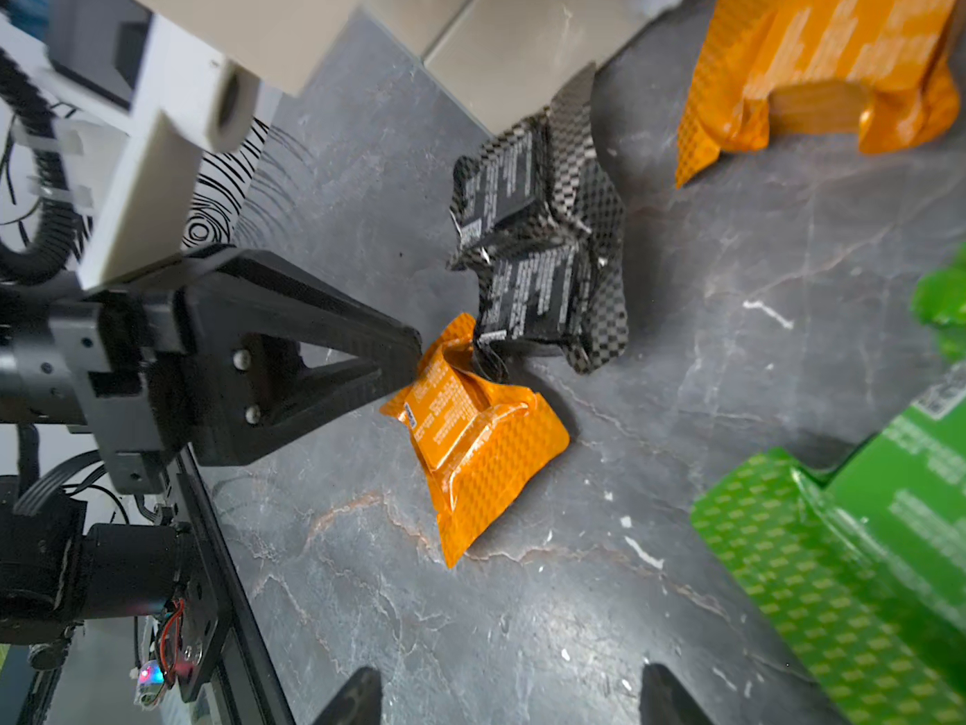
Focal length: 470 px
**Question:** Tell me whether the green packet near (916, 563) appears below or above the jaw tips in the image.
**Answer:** above

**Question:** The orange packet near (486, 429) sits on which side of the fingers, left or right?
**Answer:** left

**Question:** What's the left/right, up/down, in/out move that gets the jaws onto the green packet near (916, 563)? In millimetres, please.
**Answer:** right by 76 millimeters, up by 25 millimeters, forward by 4 millimeters

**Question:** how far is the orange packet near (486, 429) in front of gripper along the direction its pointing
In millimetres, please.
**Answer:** about 89 millimeters

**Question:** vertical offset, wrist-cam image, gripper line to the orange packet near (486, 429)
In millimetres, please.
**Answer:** up by 5 millimeters

